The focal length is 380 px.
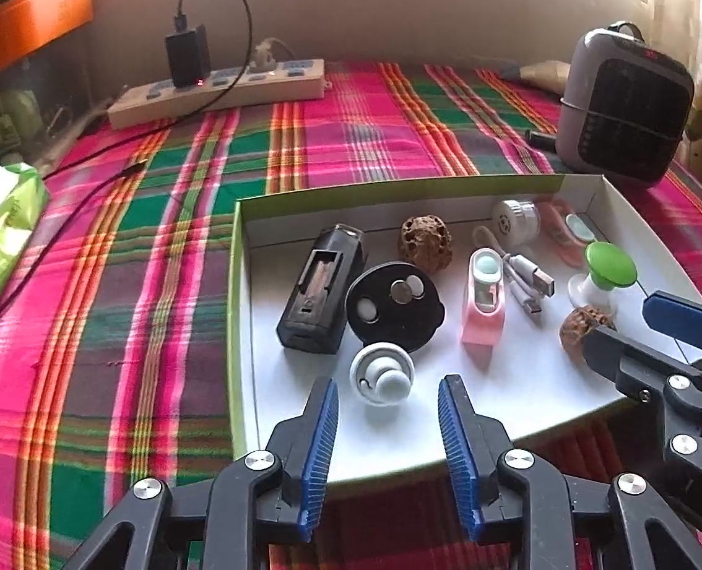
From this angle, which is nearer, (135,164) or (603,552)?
(603,552)

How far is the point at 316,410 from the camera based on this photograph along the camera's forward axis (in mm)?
100

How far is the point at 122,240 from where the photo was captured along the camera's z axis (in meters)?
0.229

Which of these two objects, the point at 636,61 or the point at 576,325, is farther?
the point at 636,61

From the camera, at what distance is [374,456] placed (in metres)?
0.141

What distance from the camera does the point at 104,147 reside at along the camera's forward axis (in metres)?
0.332

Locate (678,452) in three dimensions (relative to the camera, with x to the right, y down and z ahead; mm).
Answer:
(77, 40, 59)

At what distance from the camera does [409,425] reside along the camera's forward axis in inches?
5.89

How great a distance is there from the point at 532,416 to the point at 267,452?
4.81 inches

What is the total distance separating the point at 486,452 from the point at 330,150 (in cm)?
26.4

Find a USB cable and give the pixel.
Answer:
[529,281]

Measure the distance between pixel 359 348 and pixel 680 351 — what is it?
0.191m

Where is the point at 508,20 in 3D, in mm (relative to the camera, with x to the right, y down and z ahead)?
(225, -400, 435)

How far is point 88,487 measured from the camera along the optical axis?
12.7 centimetres

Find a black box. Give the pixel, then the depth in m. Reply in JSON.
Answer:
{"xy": [319, 290], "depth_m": 0.171}

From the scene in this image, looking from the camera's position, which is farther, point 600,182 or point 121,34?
point 121,34

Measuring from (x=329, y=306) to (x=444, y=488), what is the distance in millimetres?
91

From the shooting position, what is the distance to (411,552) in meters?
0.116

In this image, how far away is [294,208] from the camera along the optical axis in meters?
0.204

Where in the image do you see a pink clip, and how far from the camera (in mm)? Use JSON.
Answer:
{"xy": [484, 293], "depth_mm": 171}

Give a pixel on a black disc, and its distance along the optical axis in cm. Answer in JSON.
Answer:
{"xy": [396, 306], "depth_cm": 16.7}
